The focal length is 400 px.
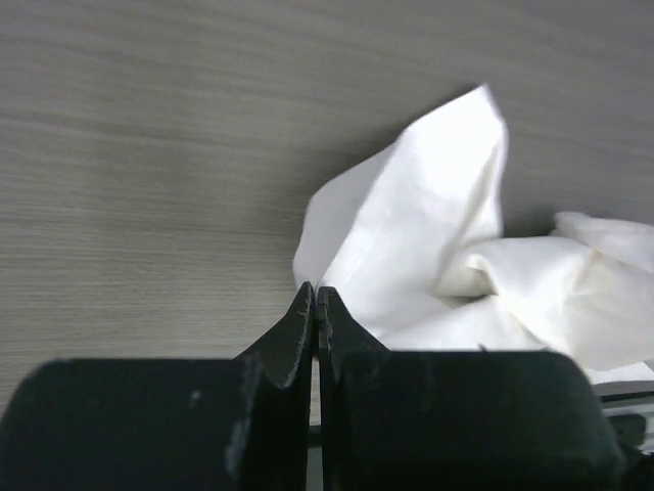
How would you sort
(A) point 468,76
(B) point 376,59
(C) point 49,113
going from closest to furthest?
(C) point 49,113 → (B) point 376,59 → (A) point 468,76

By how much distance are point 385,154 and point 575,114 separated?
22.5 centimetres

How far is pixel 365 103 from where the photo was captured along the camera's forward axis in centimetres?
32.5

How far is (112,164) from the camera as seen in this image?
0.883ft

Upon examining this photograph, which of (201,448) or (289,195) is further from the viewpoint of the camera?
(289,195)

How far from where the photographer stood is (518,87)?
37.5cm

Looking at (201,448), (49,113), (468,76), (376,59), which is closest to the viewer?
(201,448)

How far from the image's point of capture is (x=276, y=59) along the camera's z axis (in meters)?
0.297

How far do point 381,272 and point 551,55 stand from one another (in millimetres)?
272

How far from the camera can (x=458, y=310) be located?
342mm

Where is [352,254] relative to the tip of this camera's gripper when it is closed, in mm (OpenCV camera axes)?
(23, -13, 174)

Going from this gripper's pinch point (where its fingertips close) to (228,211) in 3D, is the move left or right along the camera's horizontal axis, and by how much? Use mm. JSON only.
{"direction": "left", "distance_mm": 71}

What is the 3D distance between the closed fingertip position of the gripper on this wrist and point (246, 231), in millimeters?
169

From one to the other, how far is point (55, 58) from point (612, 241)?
456 millimetres

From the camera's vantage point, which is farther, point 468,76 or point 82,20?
point 468,76

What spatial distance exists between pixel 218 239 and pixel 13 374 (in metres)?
0.160

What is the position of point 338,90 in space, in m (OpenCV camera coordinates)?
(0.009, -0.124, 0.316)

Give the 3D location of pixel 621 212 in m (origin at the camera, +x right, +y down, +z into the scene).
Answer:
(0.329, -0.040, 0.444)

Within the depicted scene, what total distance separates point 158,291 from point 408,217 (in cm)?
20.5

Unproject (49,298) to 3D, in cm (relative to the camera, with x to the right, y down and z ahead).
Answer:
(-18.7, 3.4, 26.6)

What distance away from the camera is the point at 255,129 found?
0.979 ft

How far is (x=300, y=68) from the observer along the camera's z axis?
0.304 m

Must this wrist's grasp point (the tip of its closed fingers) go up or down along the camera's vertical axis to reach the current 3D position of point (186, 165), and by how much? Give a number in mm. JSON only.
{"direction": "up", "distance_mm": 77}

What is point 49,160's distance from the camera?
0.257 metres

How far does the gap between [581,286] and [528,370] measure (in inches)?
14.99

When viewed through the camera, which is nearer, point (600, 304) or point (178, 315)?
point (178, 315)

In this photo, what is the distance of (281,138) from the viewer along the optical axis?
306 millimetres
